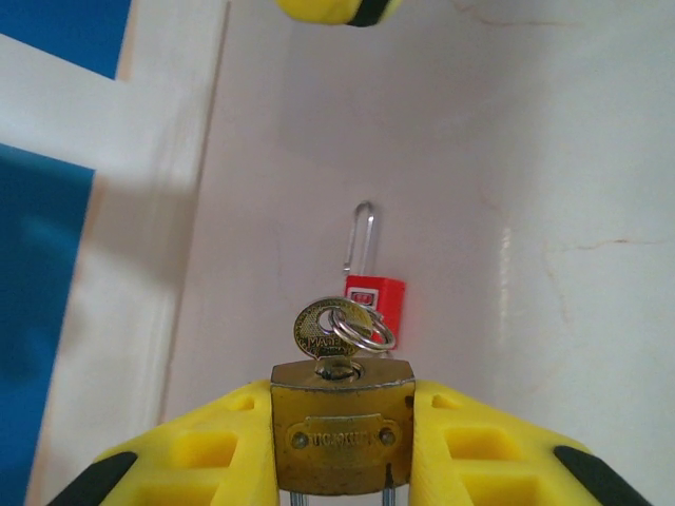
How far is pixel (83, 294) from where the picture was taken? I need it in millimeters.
507 millimeters
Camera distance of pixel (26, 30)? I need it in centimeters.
48.7 centimeters
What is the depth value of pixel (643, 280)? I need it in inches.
6.9 inches
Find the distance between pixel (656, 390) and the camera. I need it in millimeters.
166 millimeters
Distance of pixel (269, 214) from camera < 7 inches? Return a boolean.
False
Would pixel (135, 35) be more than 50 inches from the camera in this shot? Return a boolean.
False
